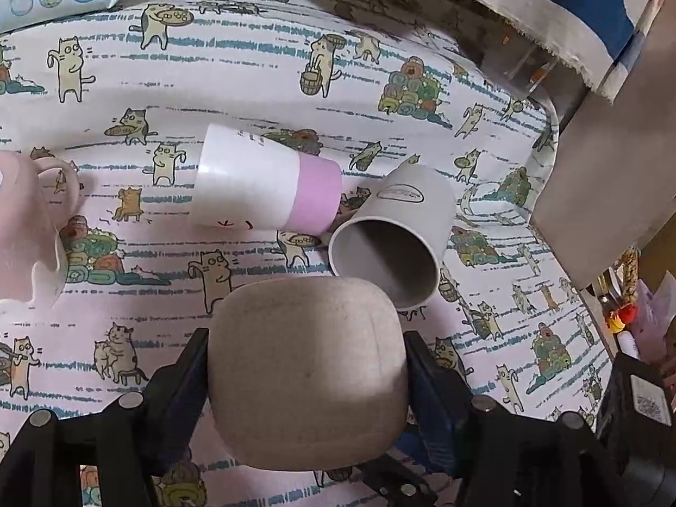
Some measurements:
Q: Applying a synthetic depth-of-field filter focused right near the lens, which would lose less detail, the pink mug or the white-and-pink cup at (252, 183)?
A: the pink mug
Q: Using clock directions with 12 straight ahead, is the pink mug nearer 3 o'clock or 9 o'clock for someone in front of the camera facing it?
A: 3 o'clock
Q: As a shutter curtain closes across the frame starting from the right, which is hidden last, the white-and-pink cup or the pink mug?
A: the pink mug
